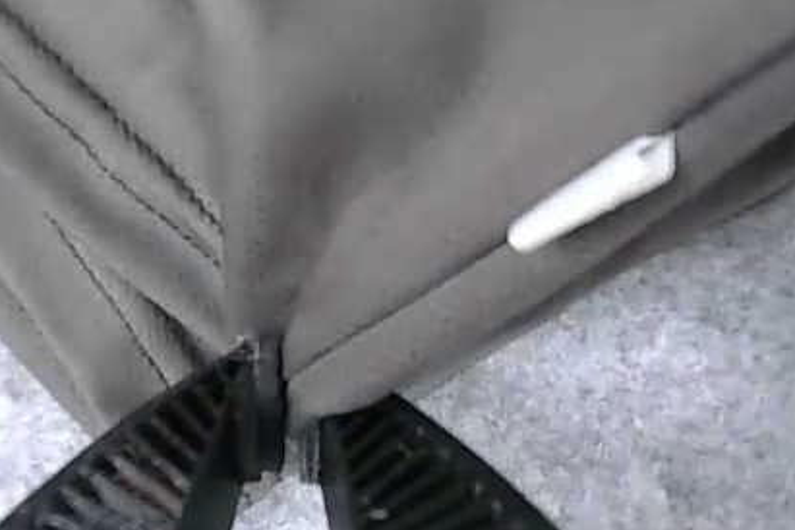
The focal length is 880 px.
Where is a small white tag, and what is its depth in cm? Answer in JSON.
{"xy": [592, 194], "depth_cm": 12.8}
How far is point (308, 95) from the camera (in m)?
0.13
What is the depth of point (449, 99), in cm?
13.5
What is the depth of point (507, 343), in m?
0.14
